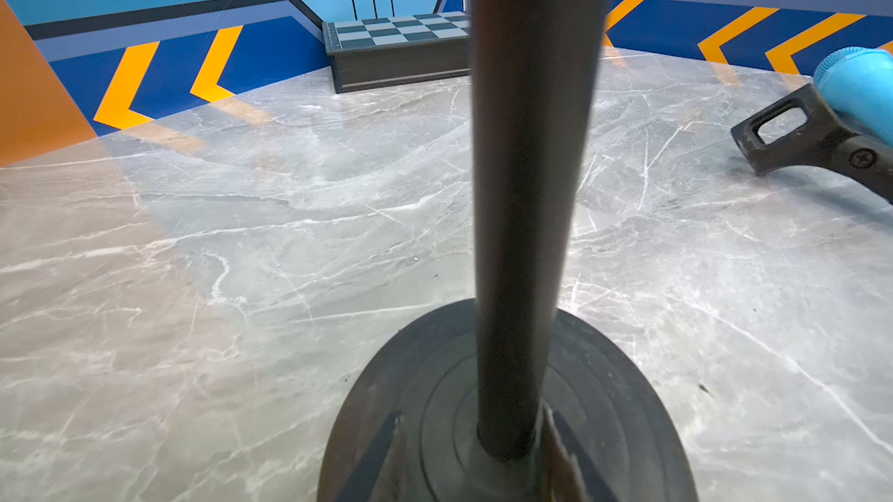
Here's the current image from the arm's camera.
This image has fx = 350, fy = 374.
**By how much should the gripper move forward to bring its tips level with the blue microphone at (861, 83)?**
About 24.6 centimeters.

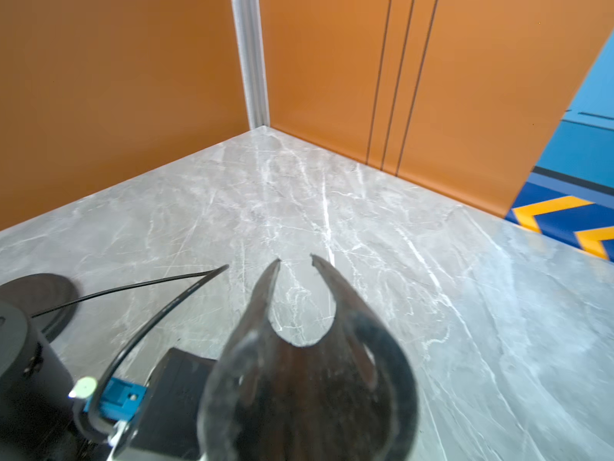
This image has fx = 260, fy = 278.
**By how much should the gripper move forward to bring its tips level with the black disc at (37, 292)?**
About 16.6 centimeters.

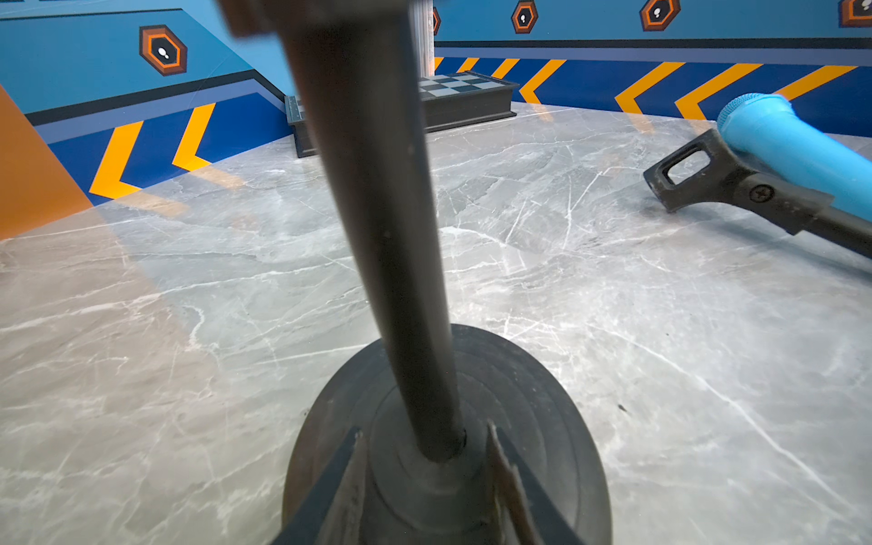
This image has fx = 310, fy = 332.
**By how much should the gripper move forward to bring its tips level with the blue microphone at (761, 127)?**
About 24.1 centimeters.

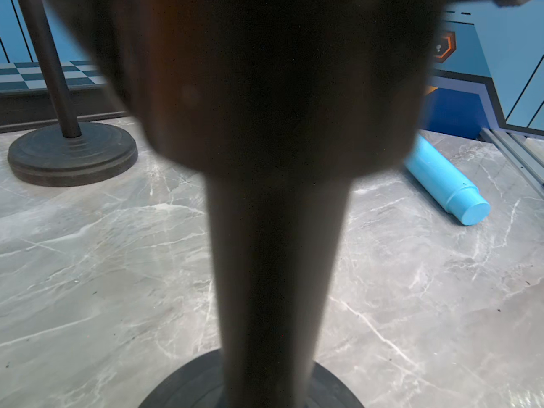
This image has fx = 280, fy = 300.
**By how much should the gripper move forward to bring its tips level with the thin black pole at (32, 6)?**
About 21.2 centimeters.

